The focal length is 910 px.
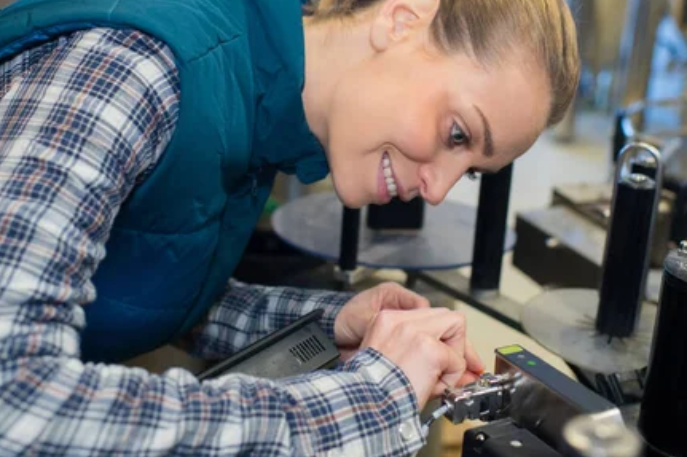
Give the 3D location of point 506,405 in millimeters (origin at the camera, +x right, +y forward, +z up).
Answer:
(133, 749, -145)

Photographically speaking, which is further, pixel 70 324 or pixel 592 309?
pixel 592 309

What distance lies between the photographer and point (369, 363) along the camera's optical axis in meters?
0.75

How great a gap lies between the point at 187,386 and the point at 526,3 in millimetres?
446

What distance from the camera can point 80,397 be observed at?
2.03ft

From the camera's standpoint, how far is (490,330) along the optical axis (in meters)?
1.11

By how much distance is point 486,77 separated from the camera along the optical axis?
2.63 feet

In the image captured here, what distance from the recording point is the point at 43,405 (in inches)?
23.8

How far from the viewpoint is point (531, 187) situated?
10.4 feet

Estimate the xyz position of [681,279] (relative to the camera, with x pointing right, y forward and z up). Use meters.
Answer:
(0.28, 0.75, -0.04)

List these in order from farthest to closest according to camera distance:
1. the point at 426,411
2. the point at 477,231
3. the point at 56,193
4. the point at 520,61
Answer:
the point at 477,231
the point at 426,411
the point at 520,61
the point at 56,193

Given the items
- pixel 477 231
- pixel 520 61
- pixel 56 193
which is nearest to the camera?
pixel 56 193

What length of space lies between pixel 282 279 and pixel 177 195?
0.76 m

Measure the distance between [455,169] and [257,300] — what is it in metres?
0.34

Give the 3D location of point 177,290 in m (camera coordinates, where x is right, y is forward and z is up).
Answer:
(-0.16, 0.85, -0.06)

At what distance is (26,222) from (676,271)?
518 mm

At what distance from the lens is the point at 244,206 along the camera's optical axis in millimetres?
949

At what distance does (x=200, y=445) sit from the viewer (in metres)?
0.65

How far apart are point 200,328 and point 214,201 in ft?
1.01

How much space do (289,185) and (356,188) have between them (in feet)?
4.17

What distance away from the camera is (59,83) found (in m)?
0.65

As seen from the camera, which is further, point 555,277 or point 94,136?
point 555,277

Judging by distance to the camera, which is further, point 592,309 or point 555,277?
point 555,277
